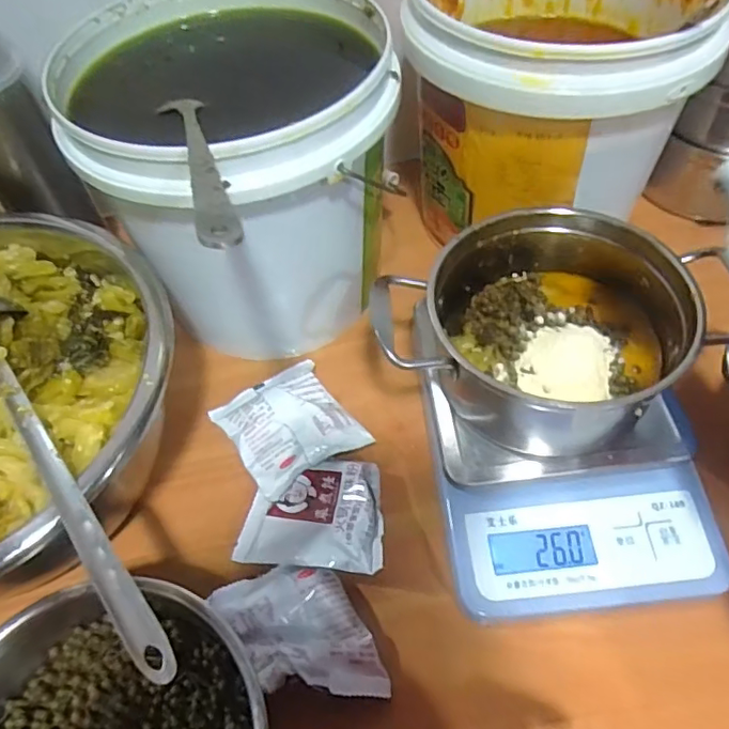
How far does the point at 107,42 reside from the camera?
15.86 inches

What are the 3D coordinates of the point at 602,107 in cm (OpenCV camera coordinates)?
(14.2, -15.4, 35.9)

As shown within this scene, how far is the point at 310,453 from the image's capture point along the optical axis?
393 mm

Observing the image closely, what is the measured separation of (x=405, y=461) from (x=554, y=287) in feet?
0.509

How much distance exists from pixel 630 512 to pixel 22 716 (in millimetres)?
349

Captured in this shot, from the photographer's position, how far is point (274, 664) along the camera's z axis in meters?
0.306

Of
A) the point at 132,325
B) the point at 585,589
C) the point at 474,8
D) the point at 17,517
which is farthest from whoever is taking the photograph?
the point at 474,8

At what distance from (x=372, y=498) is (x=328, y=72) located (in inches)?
12.41

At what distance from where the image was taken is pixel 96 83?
1.315 feet

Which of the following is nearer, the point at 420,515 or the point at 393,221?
the point at 420,515

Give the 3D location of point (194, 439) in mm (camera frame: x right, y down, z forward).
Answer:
(-125, 55, 434)

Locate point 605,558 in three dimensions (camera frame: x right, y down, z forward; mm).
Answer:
(141, 114, 350)

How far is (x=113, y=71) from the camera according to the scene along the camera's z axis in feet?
1.342

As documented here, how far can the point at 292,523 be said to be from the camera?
0.375 metres

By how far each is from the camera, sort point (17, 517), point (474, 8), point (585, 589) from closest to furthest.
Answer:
point (17, 517), point (585, 589), point (474, 8)

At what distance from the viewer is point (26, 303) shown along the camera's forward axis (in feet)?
1.318

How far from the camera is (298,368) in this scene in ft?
1.467

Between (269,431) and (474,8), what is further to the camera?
(474,8)

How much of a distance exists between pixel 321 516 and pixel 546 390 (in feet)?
0.523

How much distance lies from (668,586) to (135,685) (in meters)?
0.298

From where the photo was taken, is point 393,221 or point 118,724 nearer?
point 118,724

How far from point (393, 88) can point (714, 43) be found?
7.61 inches

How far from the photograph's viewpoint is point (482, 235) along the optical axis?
382mm
